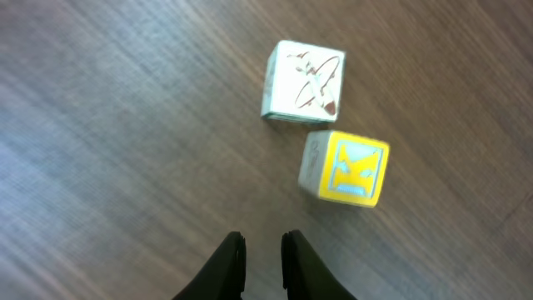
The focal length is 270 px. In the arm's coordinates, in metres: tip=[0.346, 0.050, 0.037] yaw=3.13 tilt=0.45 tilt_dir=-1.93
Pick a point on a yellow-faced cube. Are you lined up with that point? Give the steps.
Yellow-faced cube: pixel (345, 157)
Going straight down, the gripper lands at: (250, 210)
Offset right in the image: about 0.039 m
Offset up in the image: about 0.030 m
Image right, in the arm's axes = (cos(yaw), sin(yaw)) = (cos(3.13), sin(3.13)) = (-1.000, 0.012)
Image up, in the arm's axes = (-sin(yaw), cos(yaw)) = (-0.012, -1.000)
Move = offset right * image right + offset up * image up = 0.039 * (-1.000, 0.012) + 0.030 * (-0.012, -1.000) = (-0.039, -0.030) m
Goal = tip + move = (0.346, 0.050) + (-0.039, -0.030) = (0.307, 0.020) m
Distance to move = sqrt((-0.039)^2 + (-0.030)^2) = 0.049 m
Lined up (within 0.02 m)? 0.049 >= 0.02, so no
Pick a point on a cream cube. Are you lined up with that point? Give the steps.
Cream cube: pixel (306, 66)
Going straight down, the gripper lands at: (250, 210)
Offset right in the image: about 0.020 m
Offset up in the image: about 0.068 m
Image right, in the arm's axes = (cos(yaw), sin(yaw)) = (cos(3.13), sin(3.13)) = (-1.000, 0.012)
Image up, in the arm's axes = (-sin(yaw), cos(yaw)) = (-0.012, -1.000)
Move = offset right * image right + offset up * image up = 0.020 * (-1.000, 0.012) + 0.068 * (-0.012, -1.000) = (-0.021, -0.068) m
Goal = tip + move = (0.346, 0.050) + (-0.021, -0.068) = (0.325, -0.018) m
Distance to move = sqrt((-0.021)^2 + (-0.068)^2) = 0.071 m
Lined up (within 0.02 m)? 0.071 >= 0.02, so no
